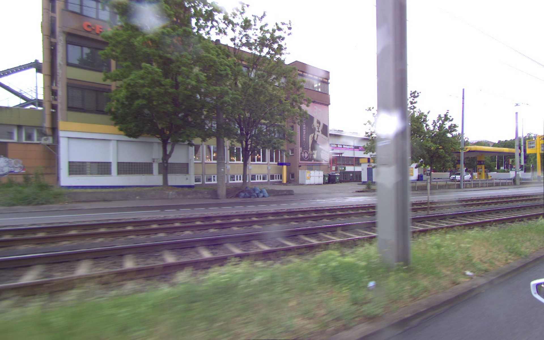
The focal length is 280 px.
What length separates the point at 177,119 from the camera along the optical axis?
17.2 metres

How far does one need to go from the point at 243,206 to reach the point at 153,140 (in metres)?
14.1

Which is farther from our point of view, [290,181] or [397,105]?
[290,181]

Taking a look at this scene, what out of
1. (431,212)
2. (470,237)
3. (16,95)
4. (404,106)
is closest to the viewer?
(404,106)

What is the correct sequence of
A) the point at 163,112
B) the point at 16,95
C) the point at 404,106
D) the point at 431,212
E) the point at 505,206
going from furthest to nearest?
the point at 16,95, the point at 163,112, the point at 505,206, the point at 431,212, the point at 404,106

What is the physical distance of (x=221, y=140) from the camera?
19.6 m

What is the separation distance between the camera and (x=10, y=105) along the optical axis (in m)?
21.3

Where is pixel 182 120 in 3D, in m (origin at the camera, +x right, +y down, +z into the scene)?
(-6.24, -3.36, 18.95)

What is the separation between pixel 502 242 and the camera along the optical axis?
5.18 metres

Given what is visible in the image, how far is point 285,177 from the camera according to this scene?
129ft

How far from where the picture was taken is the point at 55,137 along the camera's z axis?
23.0 m

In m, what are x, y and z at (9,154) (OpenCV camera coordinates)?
(-20.27, -1.28, 21.35)

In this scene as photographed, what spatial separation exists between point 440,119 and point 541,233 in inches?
1161

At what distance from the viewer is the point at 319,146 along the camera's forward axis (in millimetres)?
40988

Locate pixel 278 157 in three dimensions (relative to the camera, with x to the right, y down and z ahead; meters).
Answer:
(0.65, -1.92, 38.88)

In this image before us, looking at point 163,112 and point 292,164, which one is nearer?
point 163,112

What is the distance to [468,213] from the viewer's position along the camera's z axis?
1101 cm

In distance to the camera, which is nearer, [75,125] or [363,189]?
[75,125]

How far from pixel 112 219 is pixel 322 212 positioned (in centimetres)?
756

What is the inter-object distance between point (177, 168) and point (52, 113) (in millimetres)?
10585

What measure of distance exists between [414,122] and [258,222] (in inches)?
936

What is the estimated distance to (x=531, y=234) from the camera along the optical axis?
6357 mm

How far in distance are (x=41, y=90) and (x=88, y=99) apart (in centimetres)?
447
